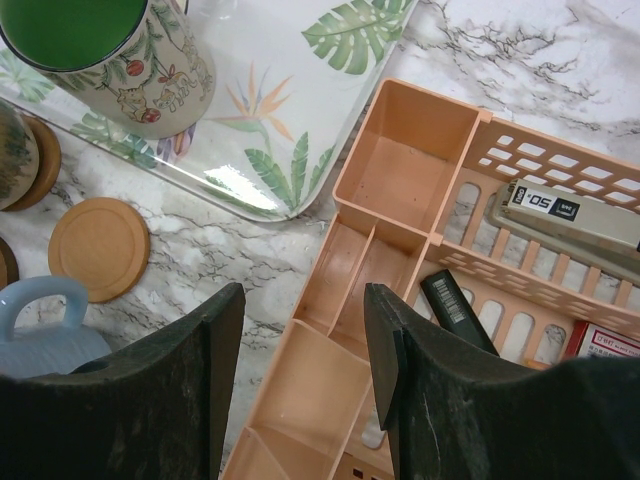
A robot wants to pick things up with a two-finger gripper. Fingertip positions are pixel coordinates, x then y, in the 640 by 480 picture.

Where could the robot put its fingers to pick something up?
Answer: [[245, 232], [258, 199]]

